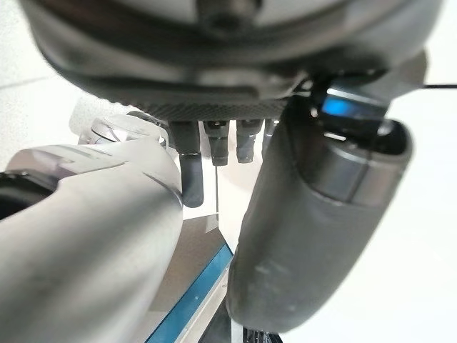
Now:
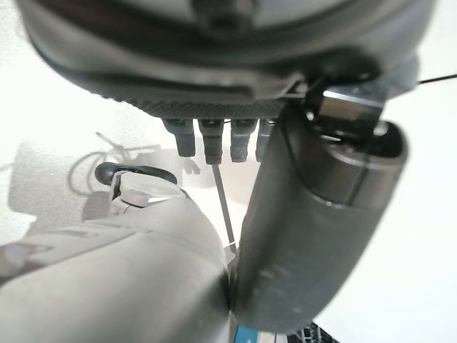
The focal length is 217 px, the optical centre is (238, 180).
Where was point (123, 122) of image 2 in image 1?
hidden
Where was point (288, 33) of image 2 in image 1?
on the gripper
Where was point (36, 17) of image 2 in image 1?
on the gripper
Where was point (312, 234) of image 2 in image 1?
on the gripper
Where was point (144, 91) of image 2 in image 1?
on the gripper
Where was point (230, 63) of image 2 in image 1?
on the gripper
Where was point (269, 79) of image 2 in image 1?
on the gripper
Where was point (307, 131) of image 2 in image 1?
on the gripper
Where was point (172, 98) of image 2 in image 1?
on the gripper
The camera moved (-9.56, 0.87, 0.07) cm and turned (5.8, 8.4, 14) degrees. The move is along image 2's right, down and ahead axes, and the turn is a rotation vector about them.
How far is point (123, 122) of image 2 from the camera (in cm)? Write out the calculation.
Same point in image 1: hidden, so can't triangulate
Estimated depth ~ 59.0 cm
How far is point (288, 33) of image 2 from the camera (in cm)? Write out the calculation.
Same point in image 1: it moves with the camera, so can't triangulate
Estimated depth ~ 4.3 cm
